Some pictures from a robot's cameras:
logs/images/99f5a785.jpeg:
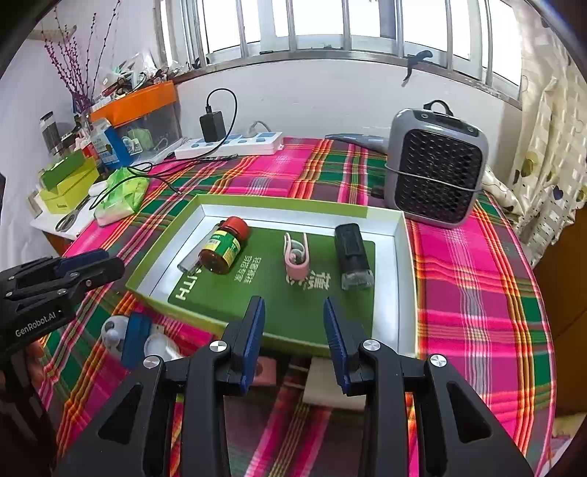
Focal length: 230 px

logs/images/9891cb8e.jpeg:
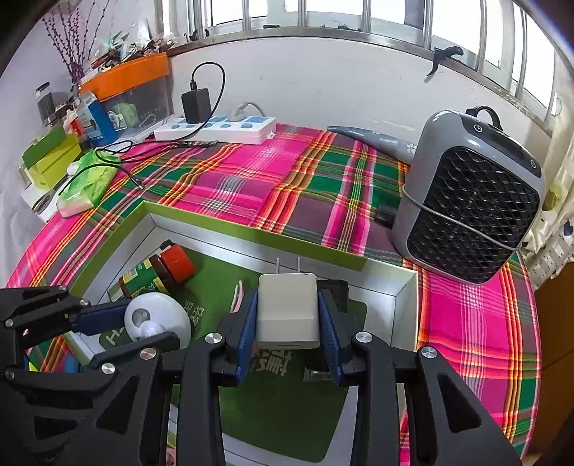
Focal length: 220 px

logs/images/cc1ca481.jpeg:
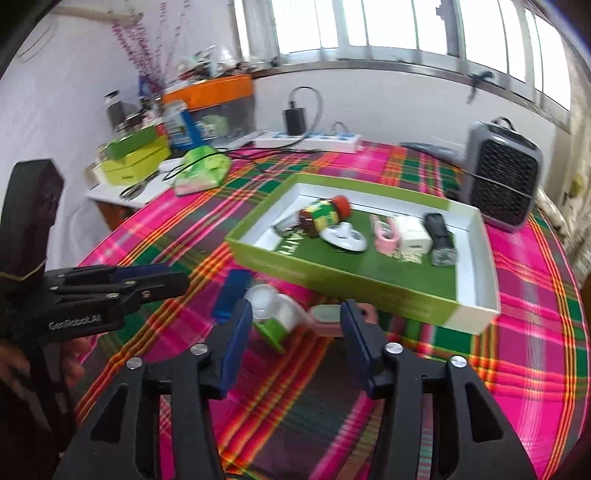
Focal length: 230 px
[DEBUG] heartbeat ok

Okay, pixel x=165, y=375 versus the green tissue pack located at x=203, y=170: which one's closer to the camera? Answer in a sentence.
That would be pixel x=165, y=375.
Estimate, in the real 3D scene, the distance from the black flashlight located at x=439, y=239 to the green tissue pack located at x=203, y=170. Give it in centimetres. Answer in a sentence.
My estimate is 36.6 cm.
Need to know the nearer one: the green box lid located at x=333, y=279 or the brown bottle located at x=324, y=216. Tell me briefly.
Looks like the green box lid.
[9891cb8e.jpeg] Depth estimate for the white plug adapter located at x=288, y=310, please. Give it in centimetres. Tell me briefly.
Depth: 10.7 cm.
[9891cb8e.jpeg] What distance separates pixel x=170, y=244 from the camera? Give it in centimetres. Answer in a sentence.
It's 17.3 cm away.
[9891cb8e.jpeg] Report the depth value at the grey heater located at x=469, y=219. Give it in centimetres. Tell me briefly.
11.4 cm from the camera.
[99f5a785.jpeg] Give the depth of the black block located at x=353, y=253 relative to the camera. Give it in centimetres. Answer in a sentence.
It's roughly 18.9 cm from the lens.
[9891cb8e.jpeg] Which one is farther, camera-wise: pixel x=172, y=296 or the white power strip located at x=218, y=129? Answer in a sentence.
I'd go with the white power strip located at x=218, y=129.
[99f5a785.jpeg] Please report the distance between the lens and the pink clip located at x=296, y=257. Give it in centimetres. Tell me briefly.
About 20.6 cm from the camera.
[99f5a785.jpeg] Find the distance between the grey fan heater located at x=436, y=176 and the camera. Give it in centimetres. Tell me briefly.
19.6 cm.
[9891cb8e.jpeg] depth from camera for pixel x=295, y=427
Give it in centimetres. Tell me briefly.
About 9.6 cm from the camera.
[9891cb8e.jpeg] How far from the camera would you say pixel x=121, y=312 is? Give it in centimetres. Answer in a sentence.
I'd estimate 10.7 cm.
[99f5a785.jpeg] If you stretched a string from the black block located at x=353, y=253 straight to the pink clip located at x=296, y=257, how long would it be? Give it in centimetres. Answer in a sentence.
I'd say 5.2 cm.
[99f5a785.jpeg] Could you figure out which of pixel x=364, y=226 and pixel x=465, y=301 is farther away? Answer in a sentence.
Pixel x=364, y=226, it's more distant.
